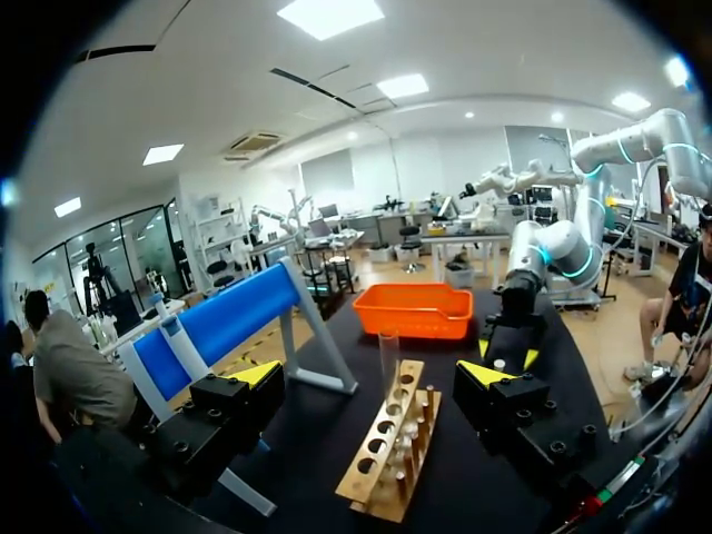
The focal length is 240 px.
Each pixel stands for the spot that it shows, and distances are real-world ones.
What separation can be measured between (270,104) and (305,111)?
69.1cm

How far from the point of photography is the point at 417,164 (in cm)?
482.9

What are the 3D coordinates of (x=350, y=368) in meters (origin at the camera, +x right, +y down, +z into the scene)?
(-0.036, 0.199, 0.492)

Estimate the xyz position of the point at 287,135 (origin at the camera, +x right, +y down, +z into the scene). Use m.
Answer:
(-1.459, -2.618, 3.569)

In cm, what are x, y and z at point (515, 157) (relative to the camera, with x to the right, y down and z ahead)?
(319.2, -260.4, 386.0)

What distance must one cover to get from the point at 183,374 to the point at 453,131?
5.616m

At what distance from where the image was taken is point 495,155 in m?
4.027

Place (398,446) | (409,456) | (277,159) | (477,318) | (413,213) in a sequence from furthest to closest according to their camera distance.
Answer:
1. (277,159)
2. (413,213)
3. (477,318)
4. (398,446)
5. (409,456)

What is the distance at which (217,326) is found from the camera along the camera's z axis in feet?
0.783

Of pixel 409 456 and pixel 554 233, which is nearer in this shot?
pixel 409 456

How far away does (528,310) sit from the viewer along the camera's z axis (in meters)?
0.385

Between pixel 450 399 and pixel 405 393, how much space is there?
0.119 m

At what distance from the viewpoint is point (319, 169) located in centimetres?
587.6

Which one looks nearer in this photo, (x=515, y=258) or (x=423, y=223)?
(x=515, y=258)

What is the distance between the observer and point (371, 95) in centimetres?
257.1

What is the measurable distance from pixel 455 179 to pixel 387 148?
174.8 centimetres

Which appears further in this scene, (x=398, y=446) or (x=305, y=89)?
(x=305, y=89)

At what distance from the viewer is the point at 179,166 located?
2.886m

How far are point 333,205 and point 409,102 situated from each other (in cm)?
345.7

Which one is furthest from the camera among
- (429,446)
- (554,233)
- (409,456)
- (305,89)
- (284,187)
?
(284,187)

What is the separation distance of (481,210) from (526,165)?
3.497 metres

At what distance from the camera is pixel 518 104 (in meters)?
2.407

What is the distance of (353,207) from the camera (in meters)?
5.897
